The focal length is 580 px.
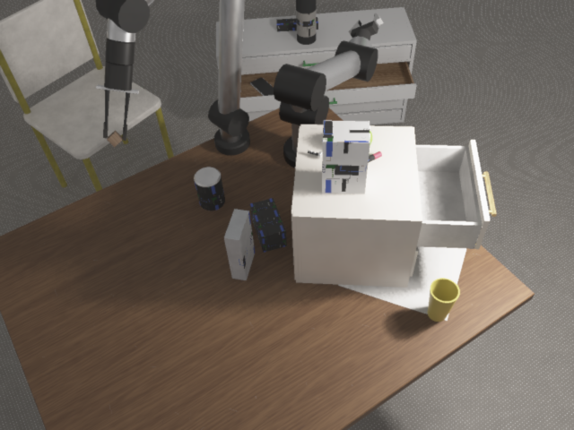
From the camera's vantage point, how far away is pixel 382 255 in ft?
4.458

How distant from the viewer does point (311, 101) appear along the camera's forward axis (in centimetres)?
149.7

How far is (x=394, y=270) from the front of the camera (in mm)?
1404

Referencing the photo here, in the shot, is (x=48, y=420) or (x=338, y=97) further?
(x=338, y=97)

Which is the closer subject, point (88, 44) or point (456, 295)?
point (456, 295)

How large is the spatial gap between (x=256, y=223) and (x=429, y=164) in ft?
1.562

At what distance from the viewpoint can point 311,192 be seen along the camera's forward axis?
1.313 metres

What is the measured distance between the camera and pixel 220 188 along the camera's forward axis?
1.592 metres

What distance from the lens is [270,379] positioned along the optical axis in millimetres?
1317

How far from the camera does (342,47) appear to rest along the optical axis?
1751 millimetres

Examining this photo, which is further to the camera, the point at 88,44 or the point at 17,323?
the point at 88,44

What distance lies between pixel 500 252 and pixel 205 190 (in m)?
1.436

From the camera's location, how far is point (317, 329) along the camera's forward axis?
4.571 feet

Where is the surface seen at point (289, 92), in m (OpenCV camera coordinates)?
(0.006, -0.319, 1.507)

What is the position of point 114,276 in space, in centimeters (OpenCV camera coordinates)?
(-45.2, 16.1, 151.3)

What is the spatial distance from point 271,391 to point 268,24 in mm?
1922

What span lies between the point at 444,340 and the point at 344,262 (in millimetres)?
296
